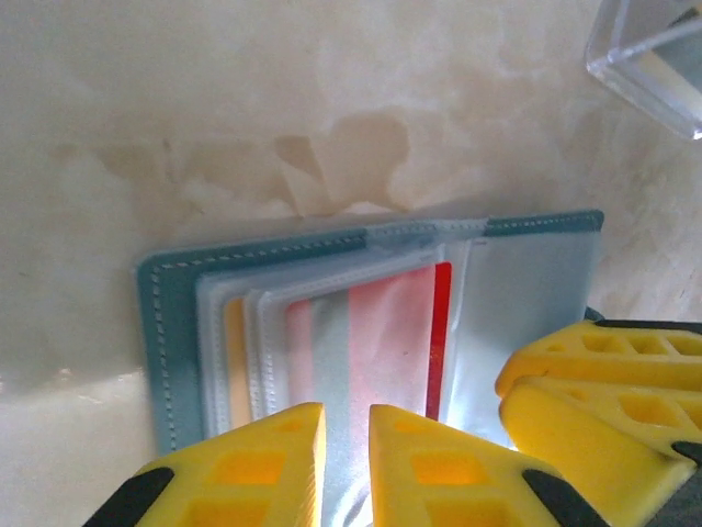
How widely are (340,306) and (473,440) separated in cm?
5.2

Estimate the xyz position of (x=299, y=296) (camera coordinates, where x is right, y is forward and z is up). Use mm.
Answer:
(-11, 106, -7)

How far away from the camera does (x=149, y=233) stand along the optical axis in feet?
0.303

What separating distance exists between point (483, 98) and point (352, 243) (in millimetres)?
60

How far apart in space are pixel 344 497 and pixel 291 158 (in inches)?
4.55

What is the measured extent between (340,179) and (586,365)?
0.279 ft

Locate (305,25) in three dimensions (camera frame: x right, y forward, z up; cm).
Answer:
(-0.8, 9.5, 5.3)

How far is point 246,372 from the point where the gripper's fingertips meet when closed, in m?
0.030

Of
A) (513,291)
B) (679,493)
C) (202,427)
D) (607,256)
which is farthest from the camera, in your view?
(607,256)

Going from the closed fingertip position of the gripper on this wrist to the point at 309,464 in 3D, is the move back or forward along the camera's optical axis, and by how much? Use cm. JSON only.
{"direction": "back", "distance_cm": 2.9}

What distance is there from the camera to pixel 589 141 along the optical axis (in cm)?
16.5

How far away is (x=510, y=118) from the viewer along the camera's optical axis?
13.8 cm

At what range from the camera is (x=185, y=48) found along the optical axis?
8.4cm

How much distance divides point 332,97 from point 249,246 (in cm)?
4.1

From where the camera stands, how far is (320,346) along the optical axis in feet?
0.378

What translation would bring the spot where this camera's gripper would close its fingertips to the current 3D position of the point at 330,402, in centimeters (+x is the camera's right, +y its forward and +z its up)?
(-0.5, 3.3, -0.5)

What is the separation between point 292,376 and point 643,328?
10.8 centimetres

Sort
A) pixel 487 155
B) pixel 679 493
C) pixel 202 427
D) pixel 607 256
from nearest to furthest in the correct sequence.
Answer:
pixel 679 493
pixel 202 427
pixel 487 155
pixel 607 256

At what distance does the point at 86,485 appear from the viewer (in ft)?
0.341

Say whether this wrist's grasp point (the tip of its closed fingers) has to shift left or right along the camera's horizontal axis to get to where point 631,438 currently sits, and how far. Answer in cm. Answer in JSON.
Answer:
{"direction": "right", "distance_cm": 6.0}

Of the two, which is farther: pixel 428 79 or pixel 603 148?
pixel 603 148

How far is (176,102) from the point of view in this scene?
8.7cm

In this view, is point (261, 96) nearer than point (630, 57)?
Yes

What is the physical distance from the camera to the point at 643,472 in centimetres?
8.8

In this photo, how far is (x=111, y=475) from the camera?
106mm

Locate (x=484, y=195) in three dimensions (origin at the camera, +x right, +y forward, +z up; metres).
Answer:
(0.047, 0.143, 0.024)

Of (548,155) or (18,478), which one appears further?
(548,155)
